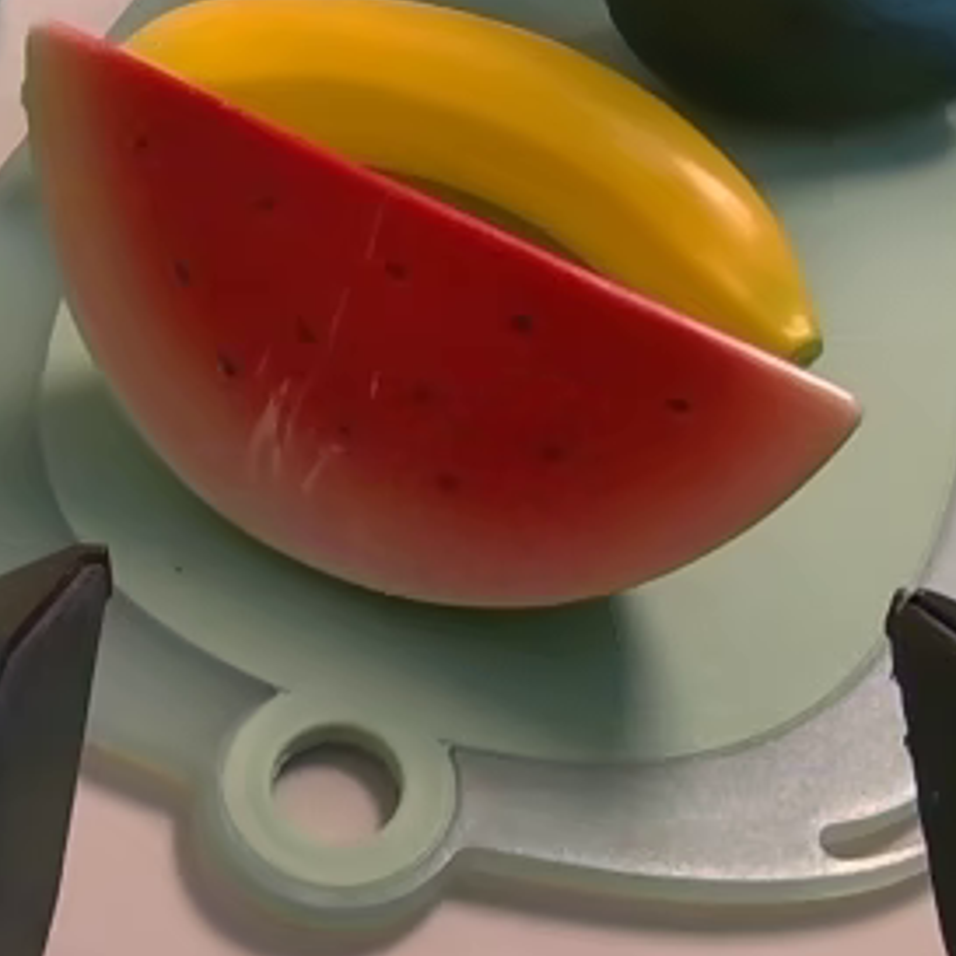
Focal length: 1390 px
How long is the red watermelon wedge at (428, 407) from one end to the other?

about 10.3 cm

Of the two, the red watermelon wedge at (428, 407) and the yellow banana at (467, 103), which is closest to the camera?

the red watermelon wedge

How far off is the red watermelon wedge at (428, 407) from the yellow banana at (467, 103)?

about 11.3 cm

